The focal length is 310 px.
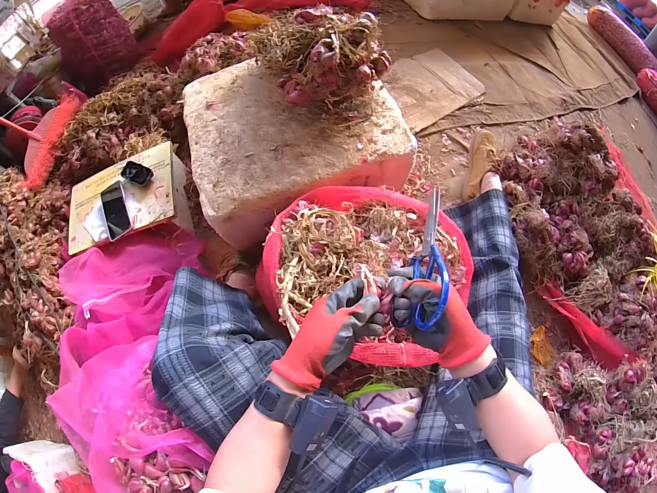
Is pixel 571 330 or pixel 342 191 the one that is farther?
pixel 571 330

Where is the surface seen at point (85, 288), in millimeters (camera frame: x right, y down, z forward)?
(-582, 95, 555)

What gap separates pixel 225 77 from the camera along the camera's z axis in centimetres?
61.7

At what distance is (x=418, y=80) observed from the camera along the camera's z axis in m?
0.983

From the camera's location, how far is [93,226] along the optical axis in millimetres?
642

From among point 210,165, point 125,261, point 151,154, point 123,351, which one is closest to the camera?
point 123,351

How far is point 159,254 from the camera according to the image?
67.4cm

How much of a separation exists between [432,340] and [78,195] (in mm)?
970

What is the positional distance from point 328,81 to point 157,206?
1.620ft

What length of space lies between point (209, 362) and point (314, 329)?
139 millimetres

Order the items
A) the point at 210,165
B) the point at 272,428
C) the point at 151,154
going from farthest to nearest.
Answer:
the point at 151,154
the point at 210,165
the point at 272,428

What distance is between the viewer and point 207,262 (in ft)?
2.518

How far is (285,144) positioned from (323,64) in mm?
171

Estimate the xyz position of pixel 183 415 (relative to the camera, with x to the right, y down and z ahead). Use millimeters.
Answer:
(-181, 209, 305)

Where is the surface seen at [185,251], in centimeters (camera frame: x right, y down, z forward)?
(-37.3, 1.1, 73.6)

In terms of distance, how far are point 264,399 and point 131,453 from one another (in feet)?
0.875

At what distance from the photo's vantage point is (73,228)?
25.33 inches

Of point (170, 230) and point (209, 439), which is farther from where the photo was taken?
point (170, 230)

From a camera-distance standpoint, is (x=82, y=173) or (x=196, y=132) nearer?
(x=196, y=132)

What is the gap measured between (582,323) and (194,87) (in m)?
1.246

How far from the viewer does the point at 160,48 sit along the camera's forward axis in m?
0.965

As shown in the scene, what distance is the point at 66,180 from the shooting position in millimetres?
736

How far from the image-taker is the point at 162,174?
0.689 meters
